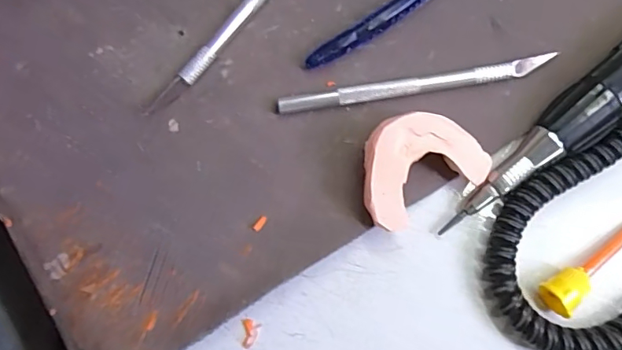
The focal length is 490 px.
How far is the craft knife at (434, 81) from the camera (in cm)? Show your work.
Opposite edges: (276, 109), (546, 63)
Real size across the line of sight ≈ 13.3 cm
Size in the image = √((546 − 276)² + (109 − 63)²) = 274 px
Distance = focal length × real size / size in the image = 490 × 13.3 / 274 = 23.8 cm
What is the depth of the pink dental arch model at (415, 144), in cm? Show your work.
Opposite edges: (363, 167), (491, 167)
Real size across the line of sight ≈ 5.9 cm
Size in the image = 491 − 363 = 128 px
Distance = focal length × real size / size in the image = 490 × 5.9 / 128 = 22.6 cm
